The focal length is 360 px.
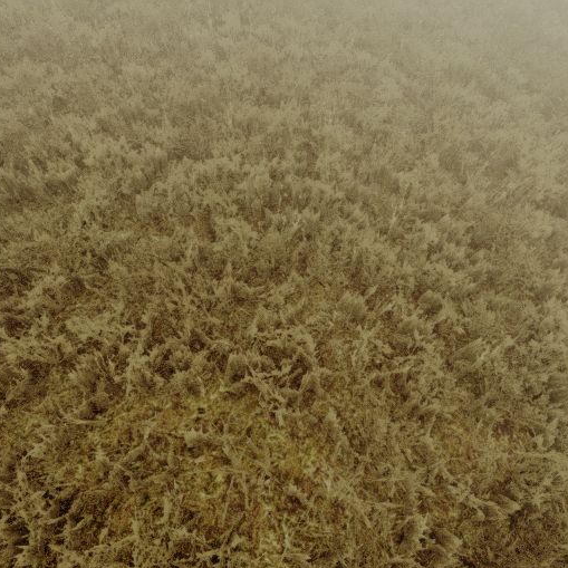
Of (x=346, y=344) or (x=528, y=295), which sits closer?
(x=346, y=344)

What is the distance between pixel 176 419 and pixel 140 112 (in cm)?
447

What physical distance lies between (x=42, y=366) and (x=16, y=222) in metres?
1.51

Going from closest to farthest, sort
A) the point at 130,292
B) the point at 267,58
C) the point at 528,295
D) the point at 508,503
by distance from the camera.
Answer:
the point at 508,503 < the point at 130,292 < the point at 528,295 < the point at 267,58

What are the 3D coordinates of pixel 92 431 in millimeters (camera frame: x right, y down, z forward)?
(-1597, 1218, 3087)

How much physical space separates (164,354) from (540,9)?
1308 centimetres

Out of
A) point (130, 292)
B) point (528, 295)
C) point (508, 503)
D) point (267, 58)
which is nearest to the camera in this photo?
point (508, 503)

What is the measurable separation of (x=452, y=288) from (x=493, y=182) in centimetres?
270

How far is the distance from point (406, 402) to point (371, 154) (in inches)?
137

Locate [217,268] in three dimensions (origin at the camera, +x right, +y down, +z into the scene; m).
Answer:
(-0.75, -0.19, 4.03)

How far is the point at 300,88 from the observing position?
18.5 ft

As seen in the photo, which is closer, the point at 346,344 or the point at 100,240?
the point at 346,344

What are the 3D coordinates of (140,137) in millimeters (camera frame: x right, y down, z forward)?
(-1948, -1996, 4797)

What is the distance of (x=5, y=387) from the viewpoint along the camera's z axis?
310cm

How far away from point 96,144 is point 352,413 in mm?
4449

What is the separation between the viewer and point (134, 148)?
16.0 feet

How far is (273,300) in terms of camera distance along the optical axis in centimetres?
361

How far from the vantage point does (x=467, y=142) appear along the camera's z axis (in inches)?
217

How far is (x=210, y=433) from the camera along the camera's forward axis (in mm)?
2889

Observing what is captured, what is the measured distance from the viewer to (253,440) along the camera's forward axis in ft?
10.2

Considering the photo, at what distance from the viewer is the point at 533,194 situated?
471 cm

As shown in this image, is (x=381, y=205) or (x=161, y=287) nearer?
(x=161, y=287)

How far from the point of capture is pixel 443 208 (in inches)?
176
